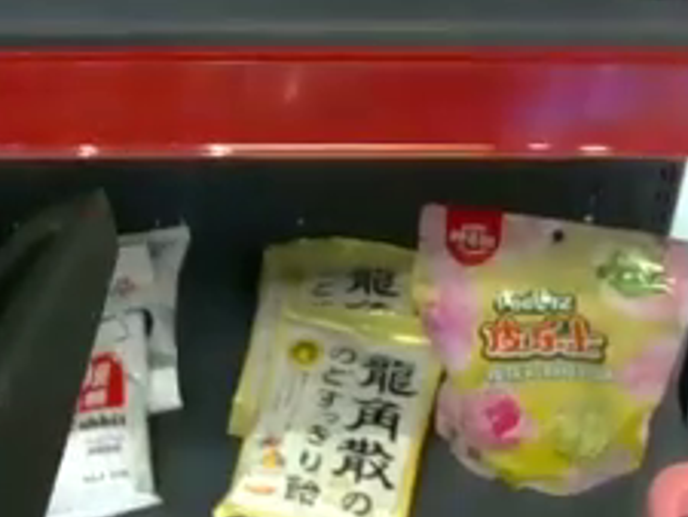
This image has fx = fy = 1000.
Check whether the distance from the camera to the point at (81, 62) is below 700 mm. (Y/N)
Y
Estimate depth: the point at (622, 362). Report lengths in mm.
627 mm
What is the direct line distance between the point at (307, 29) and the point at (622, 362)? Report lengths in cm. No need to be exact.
35 cm
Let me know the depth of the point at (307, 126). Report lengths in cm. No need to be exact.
39 cm
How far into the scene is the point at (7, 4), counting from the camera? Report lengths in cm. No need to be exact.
40 cm
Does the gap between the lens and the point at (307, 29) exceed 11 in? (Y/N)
Y
